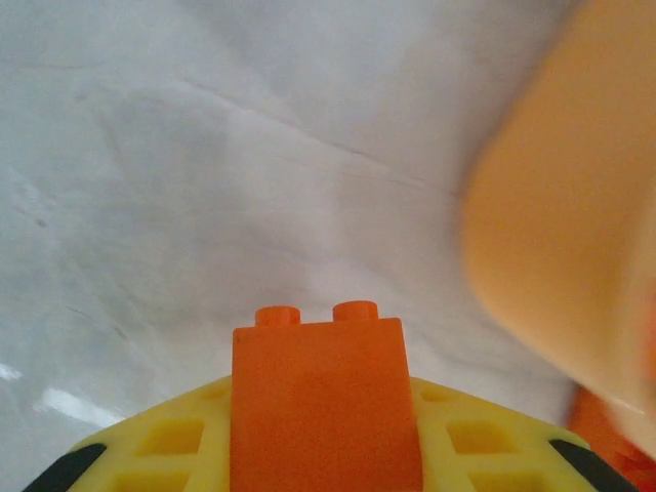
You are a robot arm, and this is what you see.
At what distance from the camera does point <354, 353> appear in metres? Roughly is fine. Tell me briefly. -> Roughly 0.07 meters.
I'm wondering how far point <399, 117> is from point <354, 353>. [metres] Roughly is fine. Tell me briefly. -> Close to 0.08 meters.
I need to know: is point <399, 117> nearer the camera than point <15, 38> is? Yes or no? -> No
